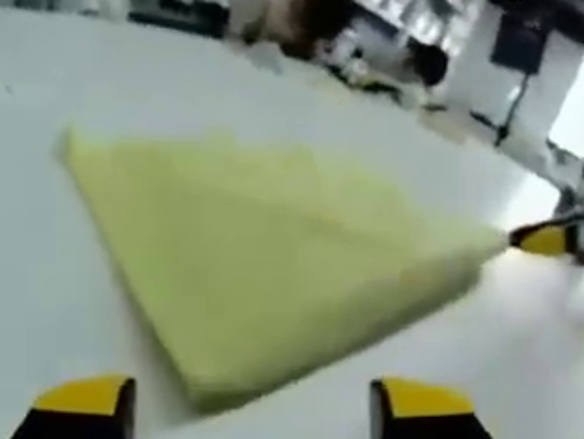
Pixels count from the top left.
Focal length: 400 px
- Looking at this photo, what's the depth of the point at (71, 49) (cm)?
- 49 centimetres
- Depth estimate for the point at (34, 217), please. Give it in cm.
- 18 centimetres
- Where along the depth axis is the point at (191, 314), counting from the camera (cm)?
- 18 centimetres
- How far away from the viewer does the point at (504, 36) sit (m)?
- 1.89 metres
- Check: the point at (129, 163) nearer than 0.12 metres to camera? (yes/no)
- no
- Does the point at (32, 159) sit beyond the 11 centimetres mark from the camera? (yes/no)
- yes
